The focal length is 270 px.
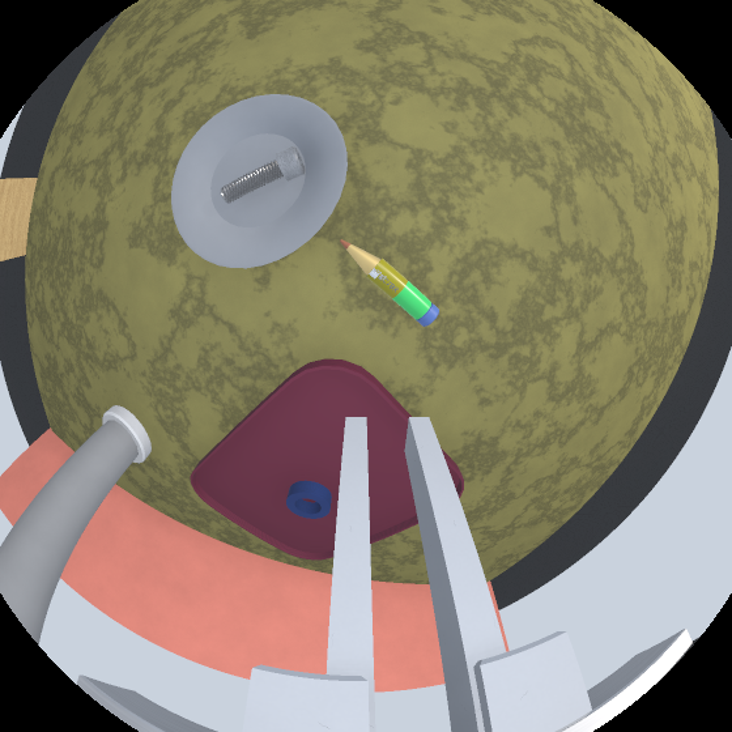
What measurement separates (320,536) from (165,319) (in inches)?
13.91

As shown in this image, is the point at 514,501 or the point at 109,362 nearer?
the point at 109,362

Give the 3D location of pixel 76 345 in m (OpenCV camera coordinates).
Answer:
(-0.412, -0.029, 0.219)

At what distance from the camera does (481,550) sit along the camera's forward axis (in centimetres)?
38.5

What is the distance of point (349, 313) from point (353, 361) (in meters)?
0.043

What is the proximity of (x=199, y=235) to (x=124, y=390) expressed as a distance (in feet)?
0.771

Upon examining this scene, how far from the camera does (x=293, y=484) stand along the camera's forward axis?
289mm

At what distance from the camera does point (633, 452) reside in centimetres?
144.3

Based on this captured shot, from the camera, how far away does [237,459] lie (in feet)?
0.910

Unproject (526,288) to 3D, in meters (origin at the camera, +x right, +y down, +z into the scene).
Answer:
(0.144, -0.070, 0.204)

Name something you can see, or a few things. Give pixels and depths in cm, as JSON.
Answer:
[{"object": "plate", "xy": [269, 207], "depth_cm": 17.5}, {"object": "tray", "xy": [314, 455], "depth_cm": 27.2}, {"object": "marker", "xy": [394, 285], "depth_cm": 18.8}, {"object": "bolt", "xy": [266, 174], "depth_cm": 14.9}]

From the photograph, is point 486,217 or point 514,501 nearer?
point 486,217

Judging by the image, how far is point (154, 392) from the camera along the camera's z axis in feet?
0.808

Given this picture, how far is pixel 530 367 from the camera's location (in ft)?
0.771

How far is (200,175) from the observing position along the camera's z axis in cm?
15.4

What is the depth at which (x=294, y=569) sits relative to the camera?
0.392 meters

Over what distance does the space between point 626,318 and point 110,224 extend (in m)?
0.601
